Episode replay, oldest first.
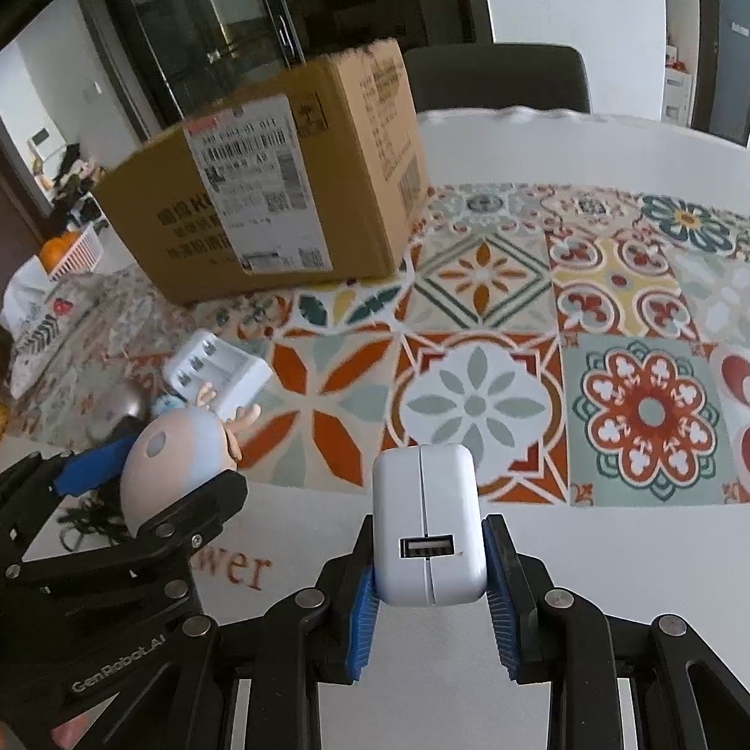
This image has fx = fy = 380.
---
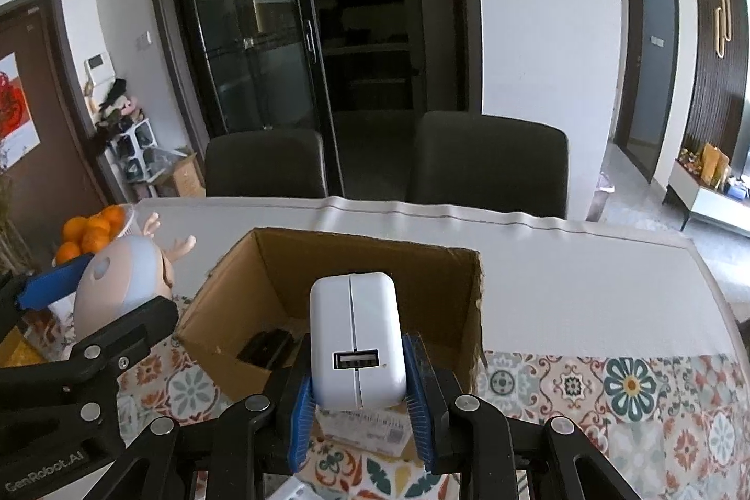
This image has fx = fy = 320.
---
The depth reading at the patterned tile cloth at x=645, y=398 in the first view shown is 7 inches.
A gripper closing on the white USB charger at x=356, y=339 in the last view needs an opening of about 1 inch.
